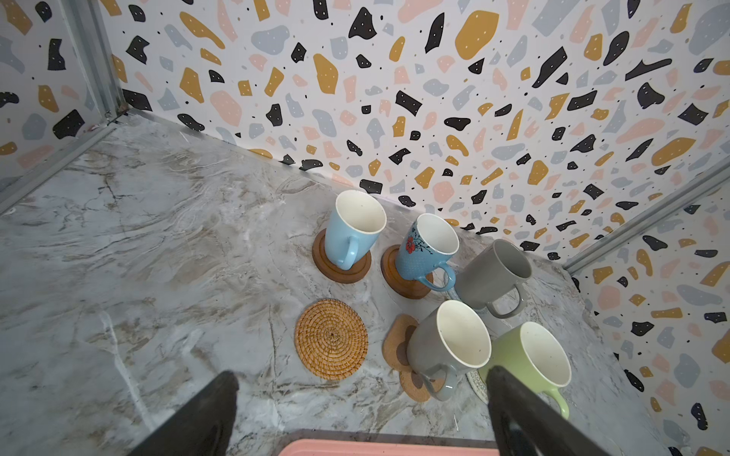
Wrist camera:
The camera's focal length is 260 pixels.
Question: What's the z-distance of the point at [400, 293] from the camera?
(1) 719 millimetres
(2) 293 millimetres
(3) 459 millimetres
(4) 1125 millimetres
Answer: (3) 459 millimetres

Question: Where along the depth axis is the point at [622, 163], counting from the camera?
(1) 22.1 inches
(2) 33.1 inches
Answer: (1) 22.1 inches

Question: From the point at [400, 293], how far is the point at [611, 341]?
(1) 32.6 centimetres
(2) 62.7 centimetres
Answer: (2) 62.7 centimetres

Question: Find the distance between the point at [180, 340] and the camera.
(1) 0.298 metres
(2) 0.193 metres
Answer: (1) 0.298 metres

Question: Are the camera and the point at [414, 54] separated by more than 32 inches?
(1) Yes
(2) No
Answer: (2) No

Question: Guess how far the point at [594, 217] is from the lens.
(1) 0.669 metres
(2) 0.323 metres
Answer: (1) 0.669 metres

